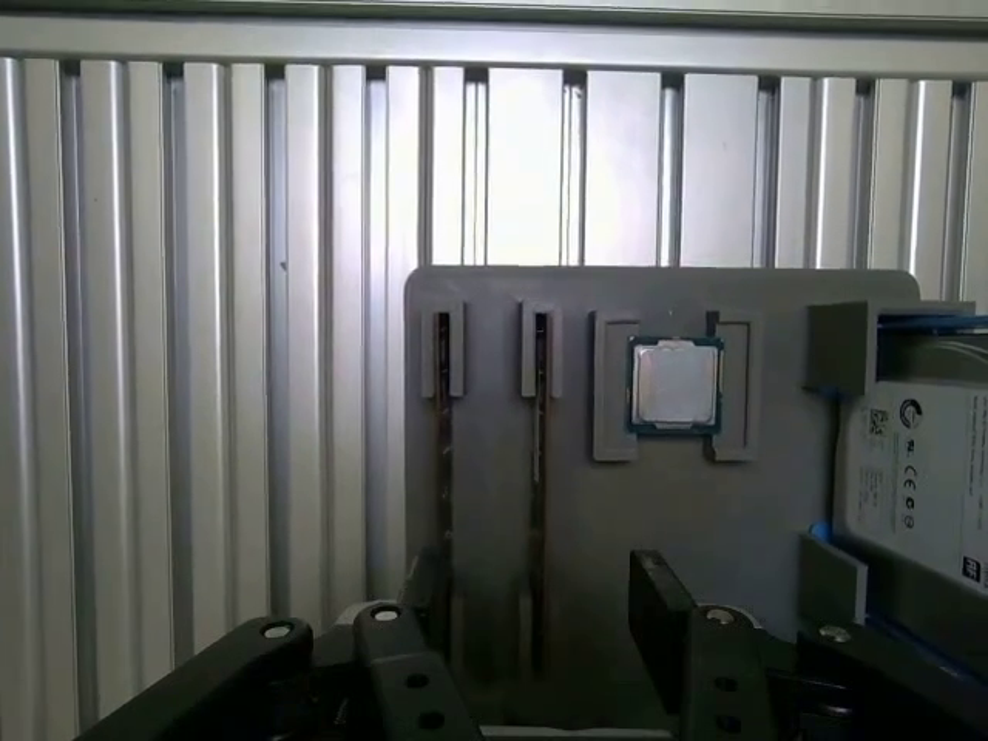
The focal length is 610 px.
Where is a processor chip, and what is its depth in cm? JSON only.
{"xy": [673, 385], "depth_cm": 22.9}
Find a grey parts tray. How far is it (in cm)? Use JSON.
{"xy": [726, 505], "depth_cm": 24.4}
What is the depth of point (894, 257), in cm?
24.6
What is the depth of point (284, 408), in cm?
24.5
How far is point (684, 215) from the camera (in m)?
0.243
